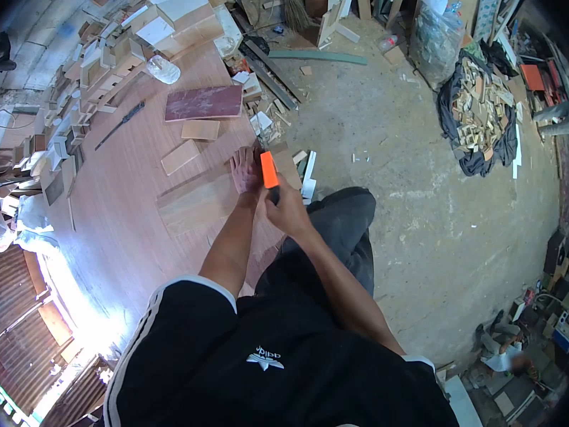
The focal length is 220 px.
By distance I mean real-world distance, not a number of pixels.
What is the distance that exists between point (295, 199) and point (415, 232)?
4.522 ft

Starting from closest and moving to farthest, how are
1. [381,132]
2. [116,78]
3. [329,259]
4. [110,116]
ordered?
[329,259], [116,78], [110,116], [381,132]

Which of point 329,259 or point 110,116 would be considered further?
point 110,116

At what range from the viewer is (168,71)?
0.475 meters

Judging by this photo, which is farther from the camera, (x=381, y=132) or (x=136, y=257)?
(x=381, y=132)

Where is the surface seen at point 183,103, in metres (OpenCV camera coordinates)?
(-0.294, -0.328, 0.538)

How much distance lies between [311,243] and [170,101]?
0.576 metres

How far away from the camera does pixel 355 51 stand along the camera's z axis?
1.116 metres

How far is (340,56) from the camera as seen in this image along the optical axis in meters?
1.149

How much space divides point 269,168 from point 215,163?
244mm

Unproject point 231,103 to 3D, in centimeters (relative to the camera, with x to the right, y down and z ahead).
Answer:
(-14.1, -30.3, 53.6)

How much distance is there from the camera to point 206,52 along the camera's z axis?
517 mm

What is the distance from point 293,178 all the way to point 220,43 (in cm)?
49.5

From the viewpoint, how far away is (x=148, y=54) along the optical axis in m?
0.477

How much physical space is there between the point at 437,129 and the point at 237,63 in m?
1.435

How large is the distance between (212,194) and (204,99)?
28.1cm

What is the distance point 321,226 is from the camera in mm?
544

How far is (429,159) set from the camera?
1285 mm

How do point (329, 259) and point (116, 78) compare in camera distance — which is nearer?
point (329, 259)

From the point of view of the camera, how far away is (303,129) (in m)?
1.285

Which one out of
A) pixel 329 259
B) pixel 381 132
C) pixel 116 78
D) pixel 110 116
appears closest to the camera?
pixel 329 259

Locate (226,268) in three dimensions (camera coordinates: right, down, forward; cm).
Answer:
(-8.3, 7.9, 30.0)

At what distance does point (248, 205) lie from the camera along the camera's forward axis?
1.651ft
